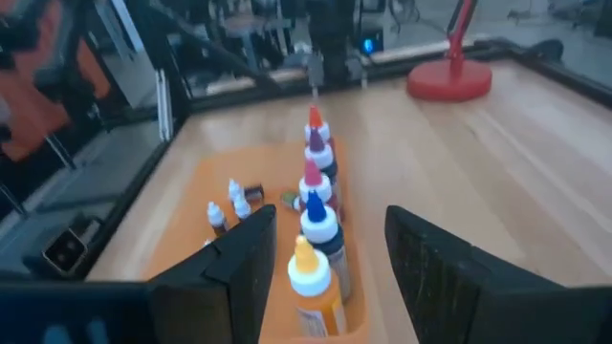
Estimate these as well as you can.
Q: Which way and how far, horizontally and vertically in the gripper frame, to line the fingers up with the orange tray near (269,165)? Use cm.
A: Left by 6.0 cm, then down by 8.2 cm
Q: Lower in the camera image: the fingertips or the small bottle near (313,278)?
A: The small bottle near (313,278)
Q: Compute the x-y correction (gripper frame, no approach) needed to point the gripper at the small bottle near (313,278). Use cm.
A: Left by 0.6 cm, then down by 7.2 cm
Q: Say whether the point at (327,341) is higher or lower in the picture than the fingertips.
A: Lower
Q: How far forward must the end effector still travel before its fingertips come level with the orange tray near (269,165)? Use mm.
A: Approx. 292 mm
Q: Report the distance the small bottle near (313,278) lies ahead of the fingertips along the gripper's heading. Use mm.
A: Approx. 60 mm
